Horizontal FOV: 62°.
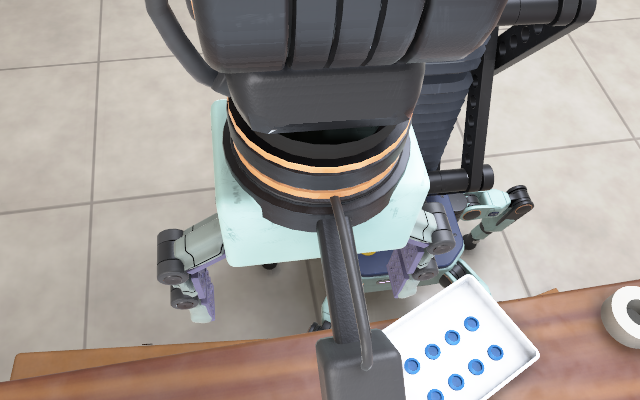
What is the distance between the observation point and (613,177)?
1.759 meters

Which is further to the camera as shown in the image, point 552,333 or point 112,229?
point 112,229

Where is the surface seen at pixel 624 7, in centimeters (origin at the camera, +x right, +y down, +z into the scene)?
(128.0, -80.9, 225.7)

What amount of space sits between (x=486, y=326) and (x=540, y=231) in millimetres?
1110

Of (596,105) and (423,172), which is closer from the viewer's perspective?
(423,172)

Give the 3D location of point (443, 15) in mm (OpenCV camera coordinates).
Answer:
(27, -40, 117)

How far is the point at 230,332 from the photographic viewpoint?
140.4cm

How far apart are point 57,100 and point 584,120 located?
181.4cm

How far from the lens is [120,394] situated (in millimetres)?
567

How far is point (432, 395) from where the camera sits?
0.581 m

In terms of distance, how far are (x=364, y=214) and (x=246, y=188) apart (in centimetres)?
4.2

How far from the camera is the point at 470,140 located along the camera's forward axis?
3.330ft

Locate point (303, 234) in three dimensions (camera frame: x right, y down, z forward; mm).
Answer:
(-6, 13, 207)

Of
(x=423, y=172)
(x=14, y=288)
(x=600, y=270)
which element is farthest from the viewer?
(x=600, y=270)

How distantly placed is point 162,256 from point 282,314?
4.000ft

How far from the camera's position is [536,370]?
60.7 centimetres

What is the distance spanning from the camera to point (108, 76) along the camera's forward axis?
6.140 ft

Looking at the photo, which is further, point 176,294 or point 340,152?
point 176,294

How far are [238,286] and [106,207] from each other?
1.554ft

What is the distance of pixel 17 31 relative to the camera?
6.451 feet

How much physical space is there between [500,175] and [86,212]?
1284 mm

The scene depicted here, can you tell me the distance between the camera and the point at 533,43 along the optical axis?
0.802m

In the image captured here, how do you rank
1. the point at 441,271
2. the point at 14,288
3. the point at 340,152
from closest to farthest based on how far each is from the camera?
1. the point at 340,152
2. the point at 441,271
3. the point at 14,288
